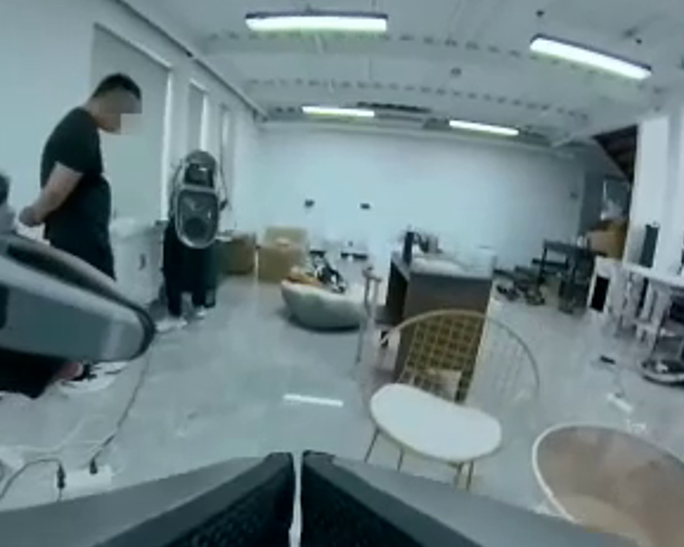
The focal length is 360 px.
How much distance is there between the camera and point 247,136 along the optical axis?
5.276 metres

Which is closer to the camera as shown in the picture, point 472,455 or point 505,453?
point 472,455

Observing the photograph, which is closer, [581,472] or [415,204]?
[581,472]

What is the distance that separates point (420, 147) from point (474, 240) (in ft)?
5.598

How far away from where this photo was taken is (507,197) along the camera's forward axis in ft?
17.997

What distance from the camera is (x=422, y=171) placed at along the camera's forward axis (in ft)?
17.825

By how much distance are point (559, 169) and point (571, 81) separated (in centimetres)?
193.4

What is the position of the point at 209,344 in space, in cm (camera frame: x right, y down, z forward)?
(-95.7, 52.3, 244.1)

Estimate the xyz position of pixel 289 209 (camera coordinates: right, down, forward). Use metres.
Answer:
(-0.831, -1.033, 5.622)

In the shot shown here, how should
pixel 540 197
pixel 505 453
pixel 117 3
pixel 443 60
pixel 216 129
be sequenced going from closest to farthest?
1. pixel 505 453
2. pixel 117 3
3. pixel 443 60
4. pixel 216 129
5. pixel 540 197

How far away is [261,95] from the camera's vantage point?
5.015 m

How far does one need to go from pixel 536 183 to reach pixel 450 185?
1.447 m

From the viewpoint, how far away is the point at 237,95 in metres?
4.935

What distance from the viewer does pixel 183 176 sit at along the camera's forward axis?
2.411 m

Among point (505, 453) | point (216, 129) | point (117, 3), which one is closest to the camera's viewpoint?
point (505, 453)

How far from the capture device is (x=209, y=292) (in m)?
3.218

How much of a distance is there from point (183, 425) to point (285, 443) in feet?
1.644

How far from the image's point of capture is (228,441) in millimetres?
1473

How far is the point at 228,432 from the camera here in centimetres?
154.4

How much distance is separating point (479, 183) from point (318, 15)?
150.72 inches

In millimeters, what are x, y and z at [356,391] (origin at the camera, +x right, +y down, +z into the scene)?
(92, 706, 2072)

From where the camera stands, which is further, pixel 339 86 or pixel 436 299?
pixel 339 86

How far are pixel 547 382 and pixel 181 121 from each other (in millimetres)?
4410
